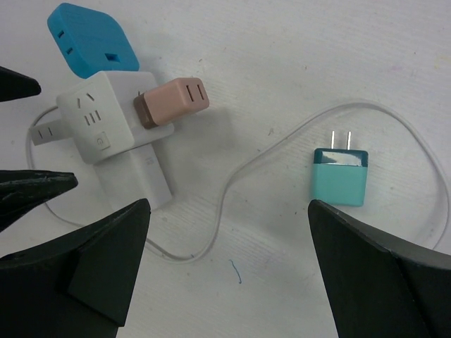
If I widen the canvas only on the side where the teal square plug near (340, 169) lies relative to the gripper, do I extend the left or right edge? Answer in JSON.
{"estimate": "right"}
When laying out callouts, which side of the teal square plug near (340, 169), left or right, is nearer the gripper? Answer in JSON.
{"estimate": "left"}
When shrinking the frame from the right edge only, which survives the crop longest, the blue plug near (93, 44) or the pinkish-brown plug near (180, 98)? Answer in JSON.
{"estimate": "the blue plug"}
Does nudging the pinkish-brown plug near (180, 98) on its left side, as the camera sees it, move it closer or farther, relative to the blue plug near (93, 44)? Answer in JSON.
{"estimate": "farther"}
